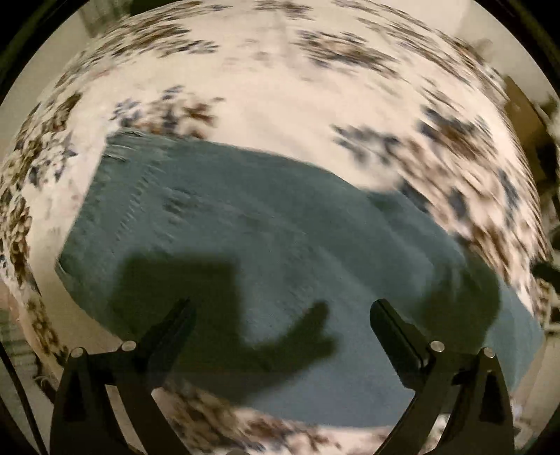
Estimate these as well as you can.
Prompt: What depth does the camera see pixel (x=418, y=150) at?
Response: ~20.7cm

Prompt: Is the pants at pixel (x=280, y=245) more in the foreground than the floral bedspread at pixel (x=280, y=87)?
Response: yes

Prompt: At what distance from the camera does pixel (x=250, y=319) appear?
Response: ~15.5cm

